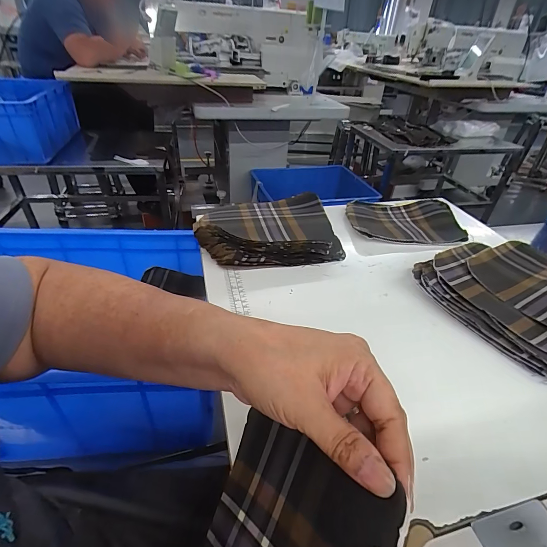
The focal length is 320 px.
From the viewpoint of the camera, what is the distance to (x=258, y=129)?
1630 millimetres

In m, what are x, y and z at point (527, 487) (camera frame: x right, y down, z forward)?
(0.199, 0.167, 0.253)

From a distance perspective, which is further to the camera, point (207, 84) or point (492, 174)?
point (492, 174)

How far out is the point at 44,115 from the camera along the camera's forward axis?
1096 millimetres

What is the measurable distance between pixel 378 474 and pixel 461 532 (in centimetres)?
12.9

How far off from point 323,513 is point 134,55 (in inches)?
69.66

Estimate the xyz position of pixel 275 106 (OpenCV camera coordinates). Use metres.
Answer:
(0.010, -0.732, 1.423)

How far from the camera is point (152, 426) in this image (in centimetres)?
47.4

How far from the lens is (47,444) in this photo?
18.61 inches

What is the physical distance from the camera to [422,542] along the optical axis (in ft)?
0.742

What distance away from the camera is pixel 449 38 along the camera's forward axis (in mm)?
1804

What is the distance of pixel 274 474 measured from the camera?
0.225 meters

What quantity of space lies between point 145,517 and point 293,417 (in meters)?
0.287

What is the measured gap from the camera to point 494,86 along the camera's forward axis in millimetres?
1649

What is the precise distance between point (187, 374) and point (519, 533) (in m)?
0.261

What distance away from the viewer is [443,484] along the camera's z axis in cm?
25.4

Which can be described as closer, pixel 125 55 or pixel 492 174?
pixel 125 55

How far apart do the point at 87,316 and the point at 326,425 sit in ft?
0.637

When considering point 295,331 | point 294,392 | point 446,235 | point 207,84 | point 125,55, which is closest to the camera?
point 294,392

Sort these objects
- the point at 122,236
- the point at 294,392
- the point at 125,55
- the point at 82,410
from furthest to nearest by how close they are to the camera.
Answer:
1. the point at 125,55
2. the point at 122,236
3. the point at 82,410
4. the point at 294,392

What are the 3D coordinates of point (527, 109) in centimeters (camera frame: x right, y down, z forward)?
(163.2, -105.4, 208.7)

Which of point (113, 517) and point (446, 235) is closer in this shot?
point (113, 517)

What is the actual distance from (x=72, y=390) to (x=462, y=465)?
1.403 ft
